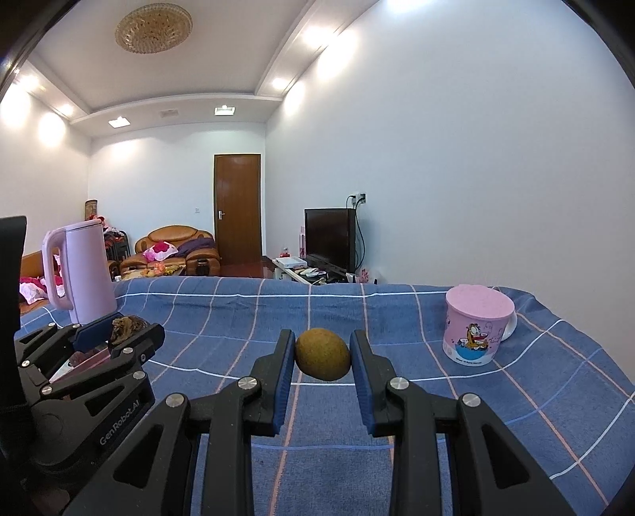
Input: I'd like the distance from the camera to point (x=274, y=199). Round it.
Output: 3.7 m.
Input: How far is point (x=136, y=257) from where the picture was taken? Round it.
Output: 2.8 m.
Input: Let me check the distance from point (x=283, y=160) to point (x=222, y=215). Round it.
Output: 1.6 m.
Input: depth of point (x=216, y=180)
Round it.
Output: 3.8 m.
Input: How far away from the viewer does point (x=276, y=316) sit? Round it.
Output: 0.4 m.
